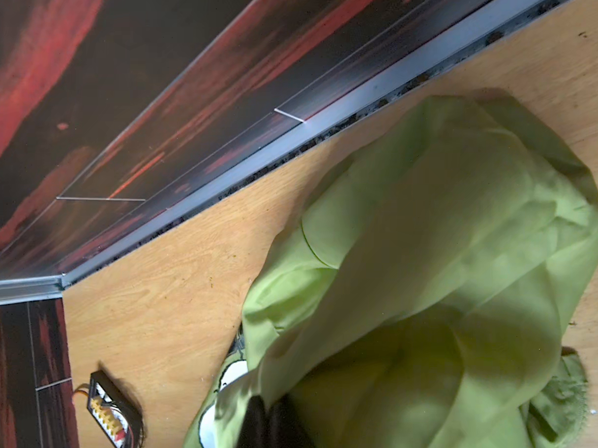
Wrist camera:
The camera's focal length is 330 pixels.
The camera sees point x=74, y=1 at a depth of 15.0 cm.
Between point x=286, y=167 and point x=14, y=150, the distance is 24.2 cm.
Of point x=14, y=150 and point x=65, y=167, the one sitting further away is point x=65, y=167.
